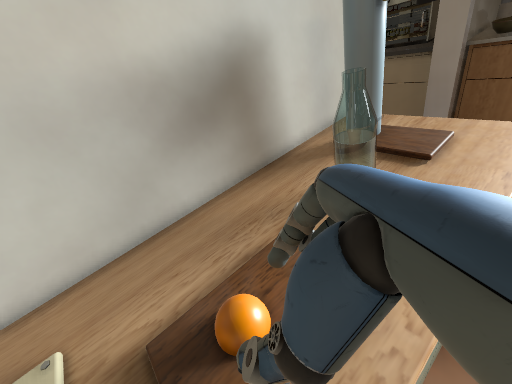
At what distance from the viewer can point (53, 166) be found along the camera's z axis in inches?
15.41

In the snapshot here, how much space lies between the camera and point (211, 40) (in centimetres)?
49.0

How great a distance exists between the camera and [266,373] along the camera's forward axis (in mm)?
157

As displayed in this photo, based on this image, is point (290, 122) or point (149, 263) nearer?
point (149, 263)

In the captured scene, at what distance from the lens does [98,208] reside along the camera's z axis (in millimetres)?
452

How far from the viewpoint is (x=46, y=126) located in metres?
0.372

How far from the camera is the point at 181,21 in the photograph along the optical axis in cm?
44.5

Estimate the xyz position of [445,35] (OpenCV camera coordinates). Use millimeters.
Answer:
(1115, -921, 1388)

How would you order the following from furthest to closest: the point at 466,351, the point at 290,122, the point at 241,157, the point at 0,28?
the point at 290,122
the point at 241,157
the point at 0,28
the point at 466,351

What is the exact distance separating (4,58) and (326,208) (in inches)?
18.48

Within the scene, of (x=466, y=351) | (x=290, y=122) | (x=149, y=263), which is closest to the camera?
(x=466, y=351)

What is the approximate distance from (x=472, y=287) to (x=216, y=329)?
0.282 meters

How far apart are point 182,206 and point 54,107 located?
0.954 ft

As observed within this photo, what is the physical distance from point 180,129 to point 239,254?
0.290 m

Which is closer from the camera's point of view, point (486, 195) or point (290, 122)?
point (486, 195)

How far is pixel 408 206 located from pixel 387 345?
9.83 inches

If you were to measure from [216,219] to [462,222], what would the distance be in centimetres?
48.2

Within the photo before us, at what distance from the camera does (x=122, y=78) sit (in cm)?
41.5

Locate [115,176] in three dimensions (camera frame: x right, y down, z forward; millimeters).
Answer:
(-270, -30, 453)

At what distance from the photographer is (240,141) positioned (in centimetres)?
61.0

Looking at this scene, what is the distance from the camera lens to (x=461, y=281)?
6.6 cm

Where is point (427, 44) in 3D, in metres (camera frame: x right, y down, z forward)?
(1.169, -1.005, 1.607)
